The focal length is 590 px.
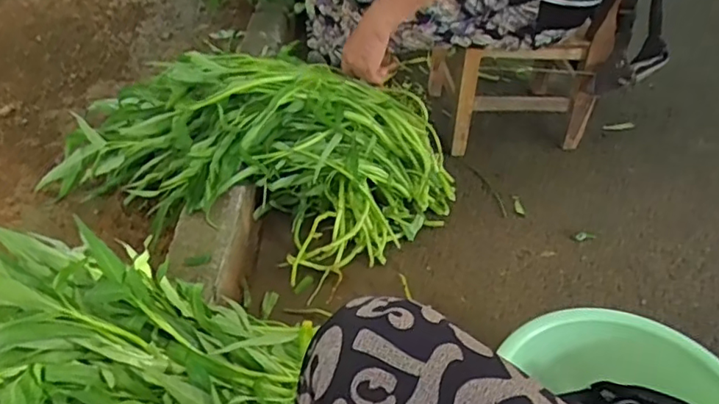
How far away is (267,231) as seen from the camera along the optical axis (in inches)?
45.25

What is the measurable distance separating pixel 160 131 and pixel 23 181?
378 millimetres

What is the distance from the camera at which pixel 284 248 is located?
112.6 centimetres

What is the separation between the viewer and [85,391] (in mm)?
586

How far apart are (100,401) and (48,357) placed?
0.104m

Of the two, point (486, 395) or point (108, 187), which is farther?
point (108, 187)

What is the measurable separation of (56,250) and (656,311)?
963mm

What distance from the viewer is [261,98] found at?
3.419 feet

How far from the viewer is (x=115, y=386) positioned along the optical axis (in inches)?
25.17

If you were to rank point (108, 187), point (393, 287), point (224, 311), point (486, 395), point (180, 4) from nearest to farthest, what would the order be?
point (486, 395) < point (224, 311) < point (393, 287) < point (108, 187) < point (180, 4)

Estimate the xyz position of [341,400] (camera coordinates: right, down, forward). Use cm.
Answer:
(-1.1, 12.5, 37.0)

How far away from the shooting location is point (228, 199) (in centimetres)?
101.8

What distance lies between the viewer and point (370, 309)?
40.3cm

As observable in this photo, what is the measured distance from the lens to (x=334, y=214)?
1113 millimetres

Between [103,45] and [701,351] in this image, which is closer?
[701,351]

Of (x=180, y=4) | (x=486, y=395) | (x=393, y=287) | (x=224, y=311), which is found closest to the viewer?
(x=486, y=395)

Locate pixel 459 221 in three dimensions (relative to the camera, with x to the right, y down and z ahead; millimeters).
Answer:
(210, 41, 1234)

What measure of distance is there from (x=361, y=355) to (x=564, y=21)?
3.263ft

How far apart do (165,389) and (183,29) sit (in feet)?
4.597

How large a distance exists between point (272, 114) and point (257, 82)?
10.2 cm

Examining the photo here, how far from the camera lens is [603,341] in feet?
2.793

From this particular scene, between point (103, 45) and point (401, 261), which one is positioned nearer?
point (401, 261)

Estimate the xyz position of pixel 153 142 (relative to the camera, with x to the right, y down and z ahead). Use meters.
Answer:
(-0.355, -0.102, 1.019)
